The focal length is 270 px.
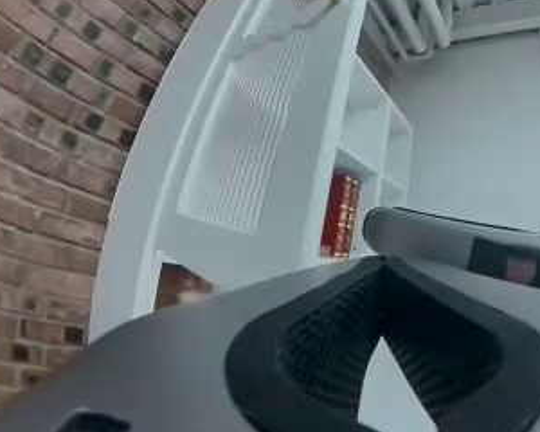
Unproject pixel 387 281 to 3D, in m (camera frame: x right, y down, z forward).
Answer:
(0.043, 0.027, 0.102)

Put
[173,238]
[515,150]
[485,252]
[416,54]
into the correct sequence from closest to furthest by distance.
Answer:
[485,252] → [173,238] → [515,150] → [416,54]

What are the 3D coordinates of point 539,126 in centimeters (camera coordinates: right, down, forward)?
(133.3, -36.2, 87.6)

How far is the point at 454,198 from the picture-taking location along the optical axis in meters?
1.20

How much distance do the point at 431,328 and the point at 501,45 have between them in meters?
1.89

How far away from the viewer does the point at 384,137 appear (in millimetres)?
921

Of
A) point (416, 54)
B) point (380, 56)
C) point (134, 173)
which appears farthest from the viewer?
point (380, 56)

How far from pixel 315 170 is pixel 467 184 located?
52.86 inches

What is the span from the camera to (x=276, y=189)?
0.25 m

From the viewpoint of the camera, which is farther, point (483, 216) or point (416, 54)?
point (416, 54)

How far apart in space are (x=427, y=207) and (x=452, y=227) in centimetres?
140.2

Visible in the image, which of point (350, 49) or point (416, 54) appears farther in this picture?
point (416, 54)

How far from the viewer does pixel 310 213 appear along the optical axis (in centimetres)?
21.5

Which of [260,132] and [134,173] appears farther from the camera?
[134,173]

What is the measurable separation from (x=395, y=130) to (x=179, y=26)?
977 millimetres

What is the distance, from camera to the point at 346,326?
0.312 feet

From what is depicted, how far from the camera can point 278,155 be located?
0.25m

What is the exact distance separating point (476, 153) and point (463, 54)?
0.71 m

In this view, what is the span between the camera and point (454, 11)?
1.14 m

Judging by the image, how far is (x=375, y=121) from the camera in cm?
95.1

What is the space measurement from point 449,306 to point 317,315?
0.125ft

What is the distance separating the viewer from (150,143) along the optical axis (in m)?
0.54

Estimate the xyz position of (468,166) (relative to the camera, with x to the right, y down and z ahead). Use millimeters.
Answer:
(1016, -204, 1154)
